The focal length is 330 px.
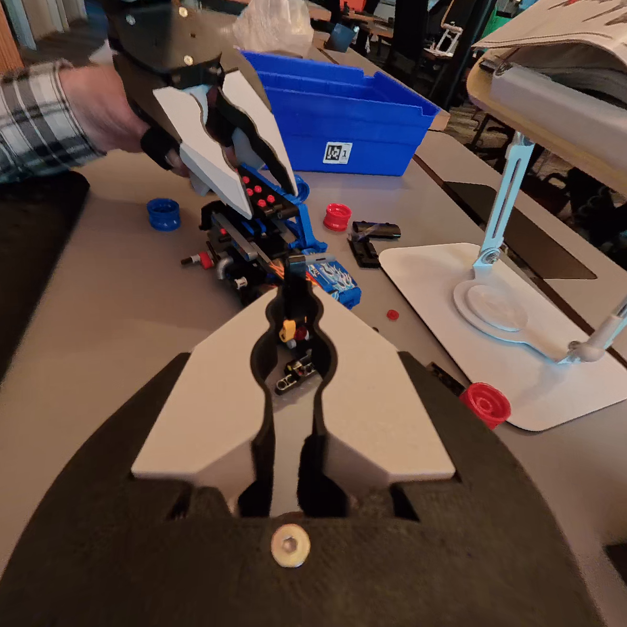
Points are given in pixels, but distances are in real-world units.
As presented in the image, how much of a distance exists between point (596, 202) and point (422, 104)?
60.41 inches

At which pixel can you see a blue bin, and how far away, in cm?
[343, 117], 44.8 cm

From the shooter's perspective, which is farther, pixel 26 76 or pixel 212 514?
pixel 26 76

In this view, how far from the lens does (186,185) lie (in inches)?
15.80

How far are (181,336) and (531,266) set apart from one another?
428 mm

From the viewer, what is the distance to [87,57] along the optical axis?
10.641 feet

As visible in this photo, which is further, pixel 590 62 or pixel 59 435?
pixel 590 62

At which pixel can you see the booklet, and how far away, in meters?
[598, 17], 0.208 meters

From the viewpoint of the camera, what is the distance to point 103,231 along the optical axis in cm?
31.0

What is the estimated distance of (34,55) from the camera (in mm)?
2960

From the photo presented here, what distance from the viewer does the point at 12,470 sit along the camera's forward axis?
0.161 m

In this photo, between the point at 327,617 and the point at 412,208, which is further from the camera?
the point at 412,208

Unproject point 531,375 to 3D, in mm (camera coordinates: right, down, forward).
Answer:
(186, 54, 290)

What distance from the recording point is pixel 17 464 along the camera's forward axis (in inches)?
6.46

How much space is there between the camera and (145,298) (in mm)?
263

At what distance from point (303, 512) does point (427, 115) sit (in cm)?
55.0

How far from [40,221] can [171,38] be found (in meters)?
0.183

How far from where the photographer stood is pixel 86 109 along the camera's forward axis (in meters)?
0.264

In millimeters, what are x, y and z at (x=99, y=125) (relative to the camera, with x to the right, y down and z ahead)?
(-185, -161, 273)

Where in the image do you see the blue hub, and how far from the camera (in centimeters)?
(163, 214), 31.8 centimeters
